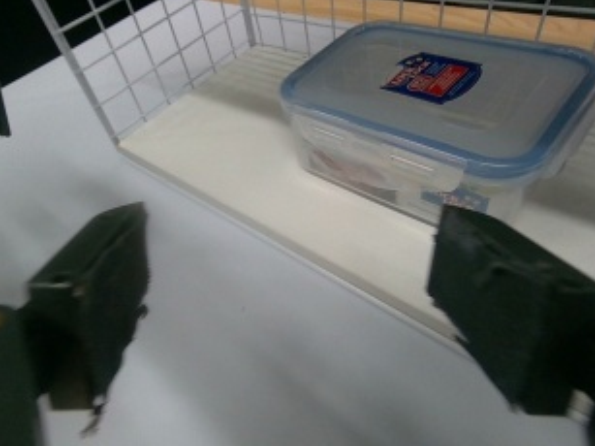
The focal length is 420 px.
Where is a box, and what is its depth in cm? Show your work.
Pixel: (442, 117)
Opposite edges: (283, 105), (576, 145)
Size in pixels = √((576 − 283)² + (145 − 105)²) = 296 px
True size ≈ 12.2 cm
Distance from the camera = focal length × true size ÷ size in pixels = 420 × 12.2 ÷ 296 = 17.3 cm
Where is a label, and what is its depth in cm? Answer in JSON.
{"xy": [435, 78], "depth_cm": 19.0}
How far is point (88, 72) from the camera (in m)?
0.438
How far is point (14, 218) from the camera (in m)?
0.293
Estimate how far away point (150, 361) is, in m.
0.196
